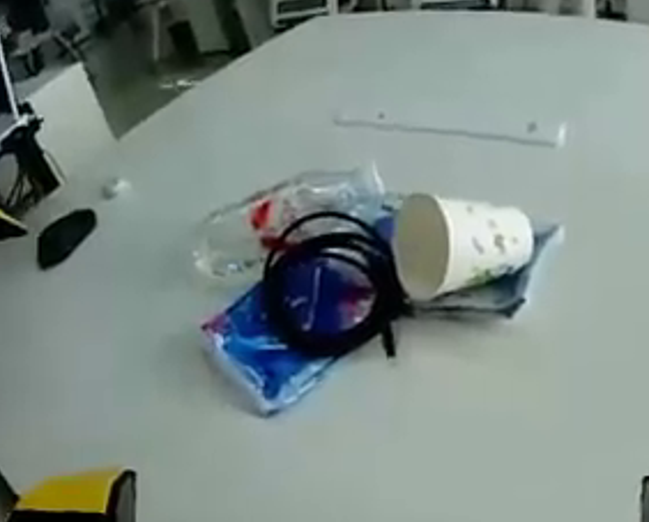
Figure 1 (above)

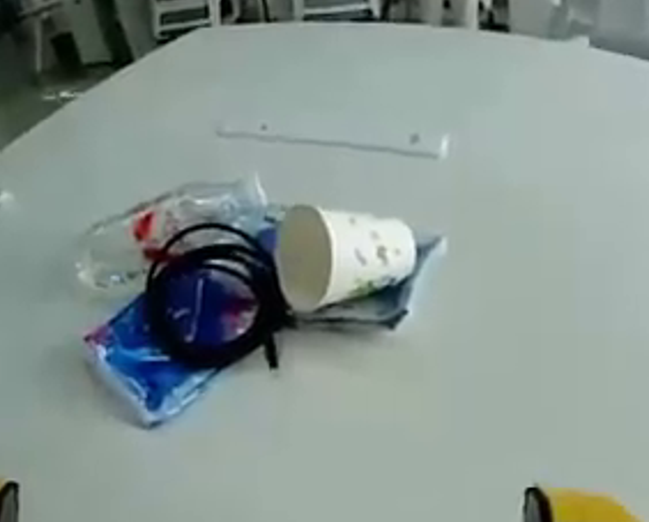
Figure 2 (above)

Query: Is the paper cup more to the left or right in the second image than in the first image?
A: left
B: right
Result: A
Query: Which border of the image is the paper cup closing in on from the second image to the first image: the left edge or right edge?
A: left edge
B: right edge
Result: B
